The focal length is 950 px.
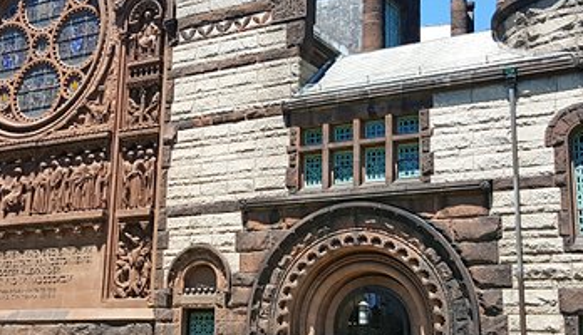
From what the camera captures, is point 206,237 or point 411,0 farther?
point 411,0

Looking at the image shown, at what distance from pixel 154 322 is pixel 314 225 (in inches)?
196

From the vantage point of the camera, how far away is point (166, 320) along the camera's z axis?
23.3 metres

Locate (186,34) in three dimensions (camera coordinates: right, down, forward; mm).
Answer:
(-2822, -3592, 25272)

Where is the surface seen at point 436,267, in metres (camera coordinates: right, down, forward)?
(2.98, 2.06, 20.11)

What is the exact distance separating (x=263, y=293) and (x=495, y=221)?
5490 millimetres

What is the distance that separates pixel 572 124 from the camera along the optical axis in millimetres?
19777

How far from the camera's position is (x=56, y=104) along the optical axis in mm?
27096

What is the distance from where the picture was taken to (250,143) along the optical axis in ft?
76.5

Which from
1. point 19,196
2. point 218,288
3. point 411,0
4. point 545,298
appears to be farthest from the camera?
point 411,0

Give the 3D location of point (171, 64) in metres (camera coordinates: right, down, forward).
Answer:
(-3.23, -2.78, 25.28)

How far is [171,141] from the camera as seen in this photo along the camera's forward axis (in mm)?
24498

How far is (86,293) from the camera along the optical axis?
2501 centimetres

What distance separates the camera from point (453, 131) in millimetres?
20933

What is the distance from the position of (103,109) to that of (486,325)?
1228 centimetres

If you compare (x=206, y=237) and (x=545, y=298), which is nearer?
(x=545, y=298)

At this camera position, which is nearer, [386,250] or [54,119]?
[386,250]

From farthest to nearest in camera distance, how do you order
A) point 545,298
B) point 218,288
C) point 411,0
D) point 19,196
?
point 411,0, point 19,196, point 218,288, point 545,298

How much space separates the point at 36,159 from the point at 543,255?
1464cm

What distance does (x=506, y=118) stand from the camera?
20451 millimetres

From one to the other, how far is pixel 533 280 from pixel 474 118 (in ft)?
12.2

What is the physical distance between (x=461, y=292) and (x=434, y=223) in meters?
1.57

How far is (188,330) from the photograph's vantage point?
23263 mm
